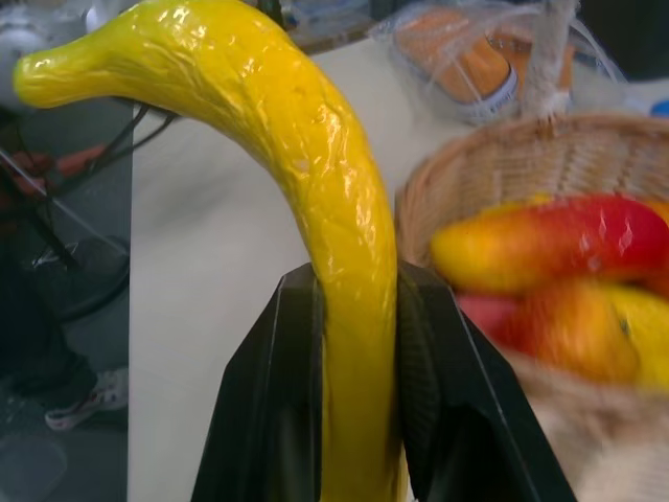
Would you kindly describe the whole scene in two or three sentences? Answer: A gripper with dark jaws holds a shiny yellow banana above a pale tabletop. To the right is a woven basket of red, orange and yellow fruit-like items, with a clear plastic bag holding something orange behind it. On the left, past the table's edge, the floor and someone's shoe are visible.
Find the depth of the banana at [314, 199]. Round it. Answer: Around 8 cm.
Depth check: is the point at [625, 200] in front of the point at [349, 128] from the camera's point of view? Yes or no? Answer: no
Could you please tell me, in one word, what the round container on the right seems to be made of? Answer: Wicker
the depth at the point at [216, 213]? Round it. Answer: Approximately 40 cm.
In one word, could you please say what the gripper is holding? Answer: Banana
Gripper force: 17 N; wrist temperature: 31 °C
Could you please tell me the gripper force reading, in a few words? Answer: It is 17 N.
